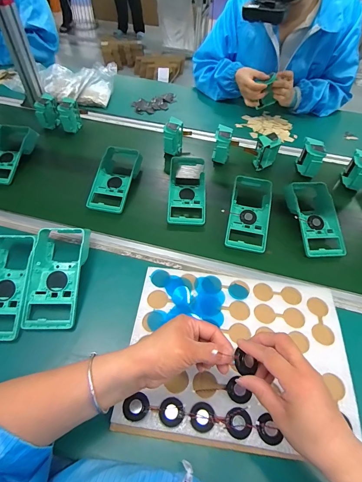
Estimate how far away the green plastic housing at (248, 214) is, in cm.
58.0
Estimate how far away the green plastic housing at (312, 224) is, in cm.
58.0
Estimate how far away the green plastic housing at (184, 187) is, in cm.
63.2
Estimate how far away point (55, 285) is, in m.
0.447
